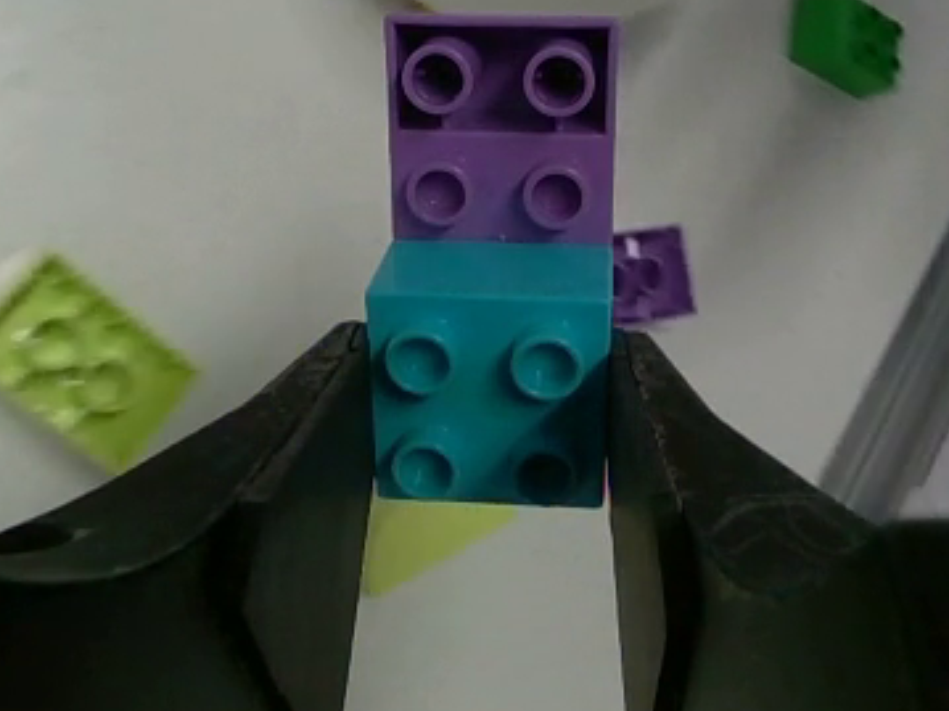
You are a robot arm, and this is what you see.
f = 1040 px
With the gripper fingers opening to 5.4 centimeters, is the purple lego at column 500, row 101 too wide to fit between them? Answer yes or no.
Answer:
no
In the wrist camera image, which vertical direction is the purple lego at column 500, row 101 from the cyan lego at column 487, row 334? Reply with down or up.
Answer:
up
